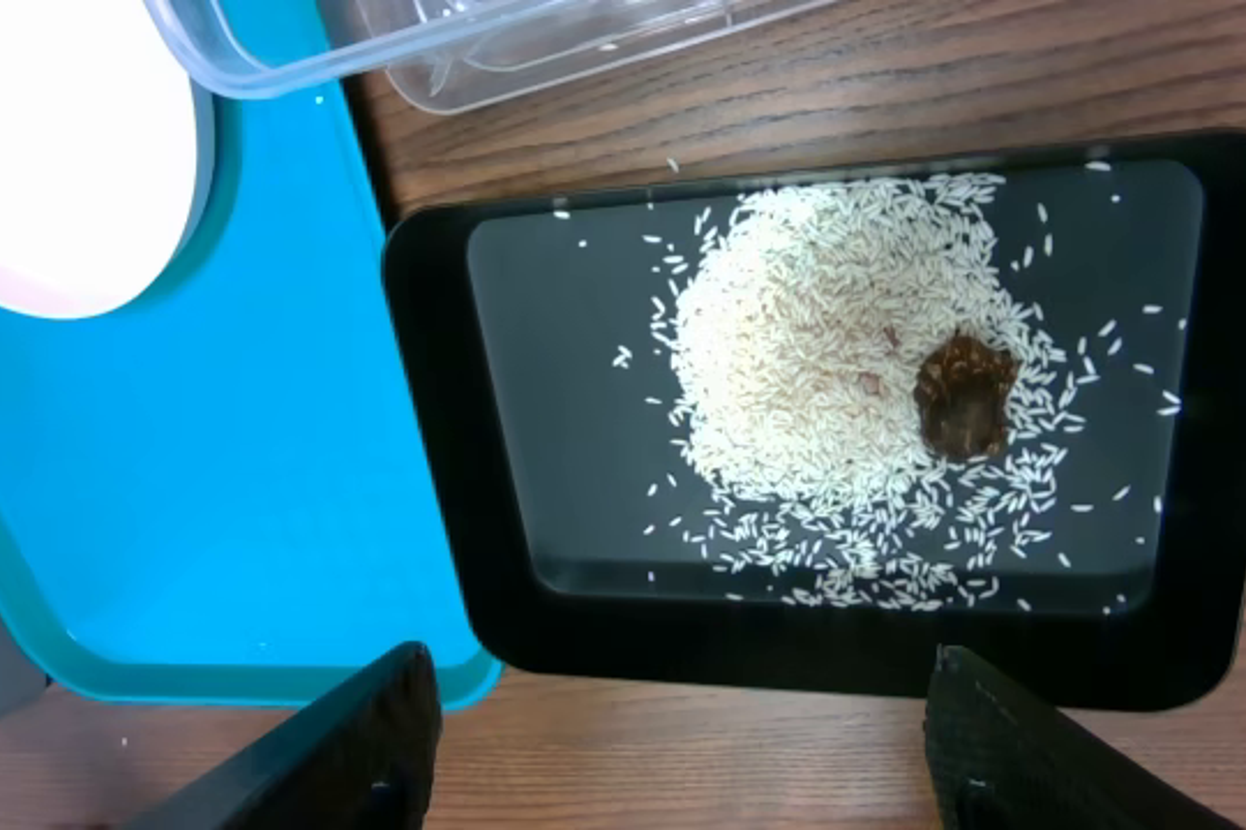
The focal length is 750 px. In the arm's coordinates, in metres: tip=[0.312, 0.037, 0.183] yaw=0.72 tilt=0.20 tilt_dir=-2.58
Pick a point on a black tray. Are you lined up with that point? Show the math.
Black tray: pixel (596, 598)
Going straight down, the gripper lands at: (785, 312)
Offset right in the picture ≈ -0.075 m
Offset up in the picture ≈ -0.134 m
Picture right, in the arm's axes = (cos(yaw), sin(yaw)) = (cos(0.72), sin(0.72)) = (0.752, 0.659)
Picture up, in the arm's axes = (-sin(yaw), cos(yaw)) = (-0.659, 0.752)
Move = offset right · picture right + offset up · picture up = -0.075 · (0.752, 0.659) + (-0.134) · (-0.659, 0.752) = (0.032, -0.150) m
New position = tip + move = (0.312, 0.037) + (0.032, -0.150) = (0.344, -0.113) m
Length of the move = √(0.032² + (-0.150)²) = 0.153 m
Lined up (within 0.02 m)? 0.153 ≥ 0.02, so no
